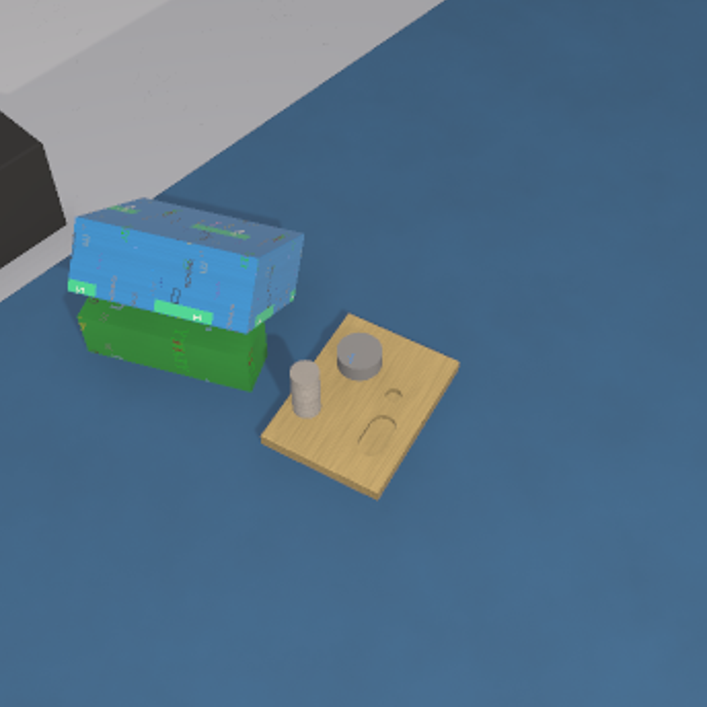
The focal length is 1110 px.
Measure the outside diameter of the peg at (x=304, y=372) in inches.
~0.7 inches
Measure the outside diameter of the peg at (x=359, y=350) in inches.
~1.2 inches
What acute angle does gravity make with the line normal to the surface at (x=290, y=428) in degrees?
~1 degree
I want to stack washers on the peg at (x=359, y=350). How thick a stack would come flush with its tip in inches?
~0.5 inches
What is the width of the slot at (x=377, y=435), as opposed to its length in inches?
~0.7 inches
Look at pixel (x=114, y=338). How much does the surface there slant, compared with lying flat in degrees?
~90 degrees
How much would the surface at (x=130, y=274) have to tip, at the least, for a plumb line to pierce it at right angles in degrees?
~52 degrees
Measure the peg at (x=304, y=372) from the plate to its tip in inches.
~1.5 inches
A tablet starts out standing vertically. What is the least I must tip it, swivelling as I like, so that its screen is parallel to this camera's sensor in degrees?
~54 degrees
